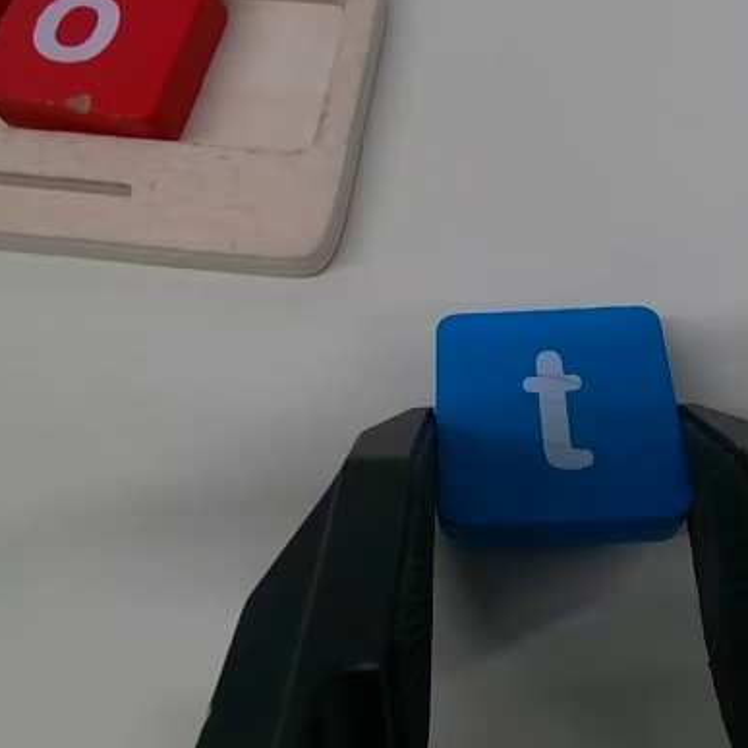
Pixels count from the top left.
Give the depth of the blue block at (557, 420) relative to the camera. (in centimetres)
~9.7cm
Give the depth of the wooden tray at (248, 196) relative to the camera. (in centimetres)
~12.6cm
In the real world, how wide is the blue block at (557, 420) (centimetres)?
~3.0cm
